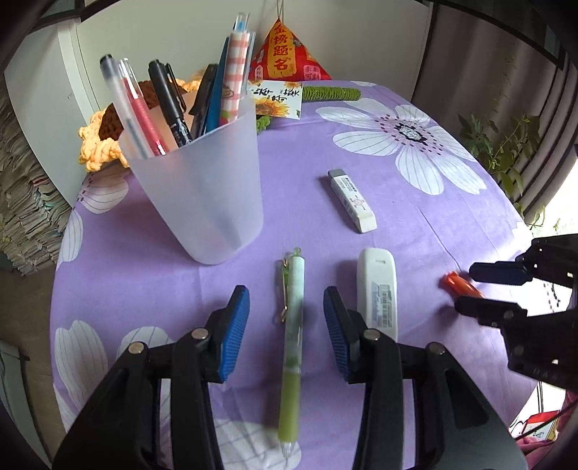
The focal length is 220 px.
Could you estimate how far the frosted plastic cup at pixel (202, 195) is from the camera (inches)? 3.8
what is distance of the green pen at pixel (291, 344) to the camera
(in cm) 11.5
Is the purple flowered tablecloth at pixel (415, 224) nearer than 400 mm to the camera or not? yes
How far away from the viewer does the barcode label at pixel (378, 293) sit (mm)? 121
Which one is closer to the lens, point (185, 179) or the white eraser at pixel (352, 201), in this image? point (185, 179)
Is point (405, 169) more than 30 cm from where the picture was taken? no
